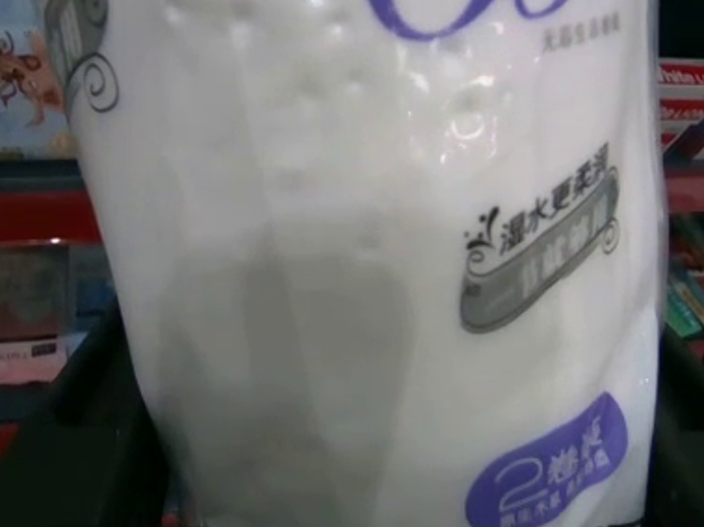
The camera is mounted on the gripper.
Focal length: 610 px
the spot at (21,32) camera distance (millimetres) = 340
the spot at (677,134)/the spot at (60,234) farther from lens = spot at (677,134)
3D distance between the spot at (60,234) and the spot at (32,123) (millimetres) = 78
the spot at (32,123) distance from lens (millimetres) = 380
